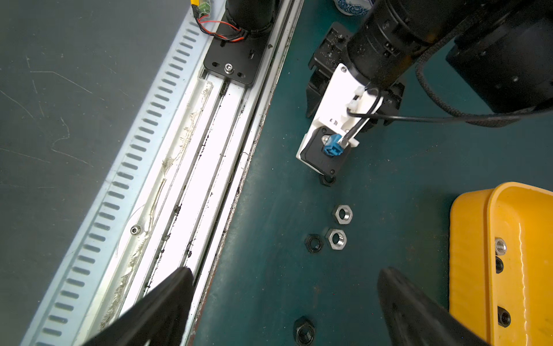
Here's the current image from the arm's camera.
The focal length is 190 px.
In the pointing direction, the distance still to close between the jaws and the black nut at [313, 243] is 130mm.
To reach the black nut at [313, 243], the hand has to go right.
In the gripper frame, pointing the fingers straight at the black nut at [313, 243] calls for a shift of 42mm to the right and 111mm down.
